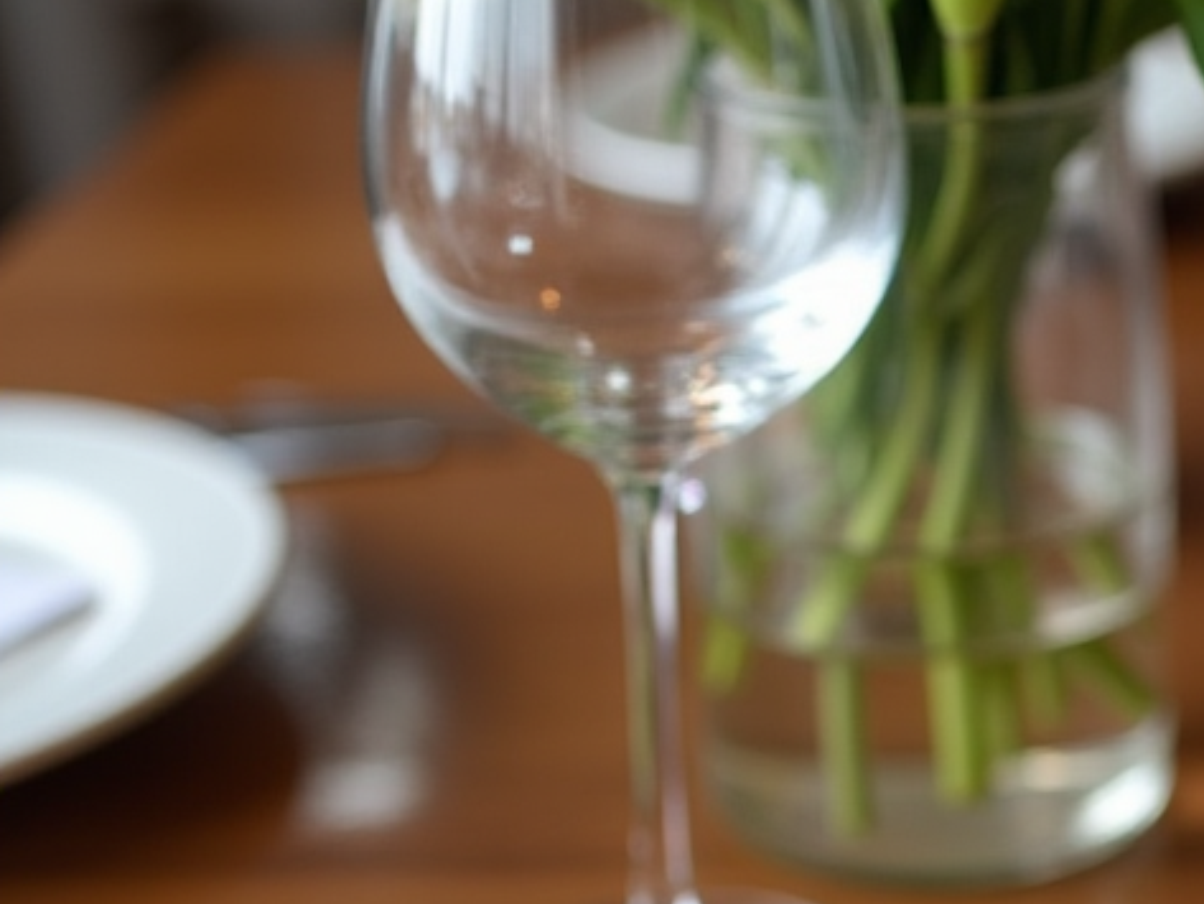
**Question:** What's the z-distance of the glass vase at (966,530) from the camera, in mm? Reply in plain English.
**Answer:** Around 712 millimeters.

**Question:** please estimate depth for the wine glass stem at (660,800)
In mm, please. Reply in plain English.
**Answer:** 684 millimeters.

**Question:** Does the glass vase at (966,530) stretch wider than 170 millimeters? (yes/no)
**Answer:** no

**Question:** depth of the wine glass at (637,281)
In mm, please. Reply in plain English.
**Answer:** Estimated at 636 millimeters.

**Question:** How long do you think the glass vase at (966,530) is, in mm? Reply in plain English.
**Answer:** 145 millimeters or so.

